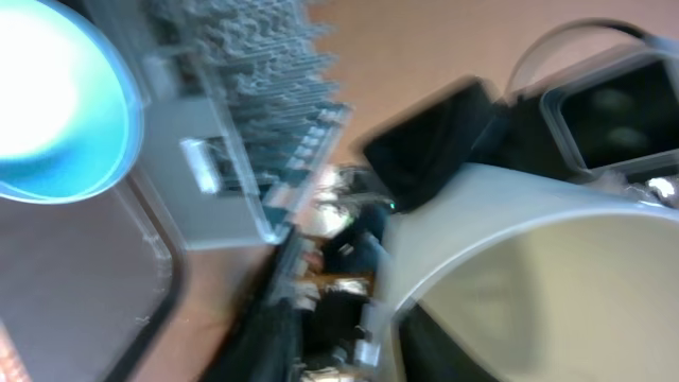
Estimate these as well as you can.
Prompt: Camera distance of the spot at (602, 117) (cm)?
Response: Around 14.3 cm.

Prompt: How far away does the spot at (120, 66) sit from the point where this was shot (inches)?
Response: 9.7 in, roughly.

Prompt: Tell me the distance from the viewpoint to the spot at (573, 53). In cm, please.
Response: Estimated at 75.1 cm.

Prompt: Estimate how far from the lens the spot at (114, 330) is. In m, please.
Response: The depth is 0.283 m.

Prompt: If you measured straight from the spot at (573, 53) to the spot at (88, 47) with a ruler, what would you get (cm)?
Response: Somewhere around 88.1 cm.

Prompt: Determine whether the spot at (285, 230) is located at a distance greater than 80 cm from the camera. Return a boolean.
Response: false

